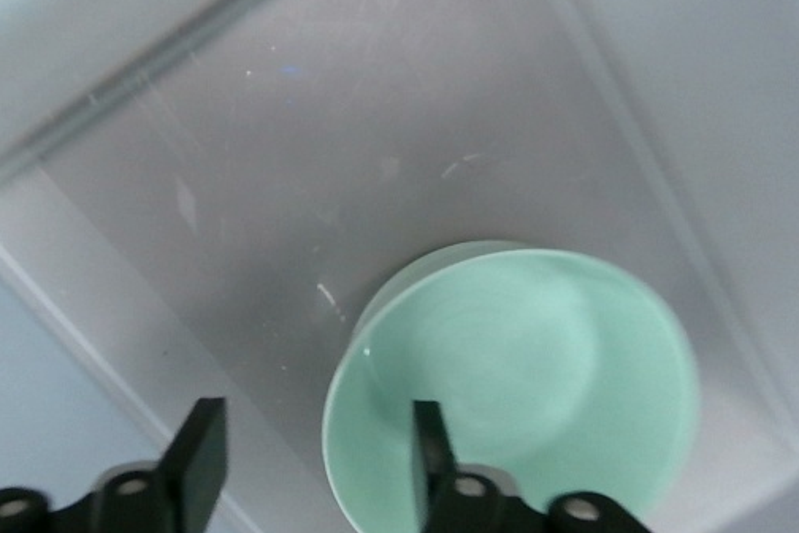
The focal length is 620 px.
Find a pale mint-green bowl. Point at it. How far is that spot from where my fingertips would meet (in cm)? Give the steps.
Where the fingertips would meet: pixel (318, 431), depth ≈ 16.4 cm
Pale mint-green bowl: pixel (554, 362), depth ≈ 23.7 cm
Forward = object depth - fingertip depth = 23.7 - 16.4 = 7.3 cm
Right of the fingertips ≈ 8.7 cm
Down from the fingertips ≈ 0.1 cm
Straight-line distance = √(forward² + right² + down²) = √(7.3² + 8.7² + 0.1²) = 11.4 cm
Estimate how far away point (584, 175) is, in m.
0.225
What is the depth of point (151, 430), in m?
0.240
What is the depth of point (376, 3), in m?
0.203
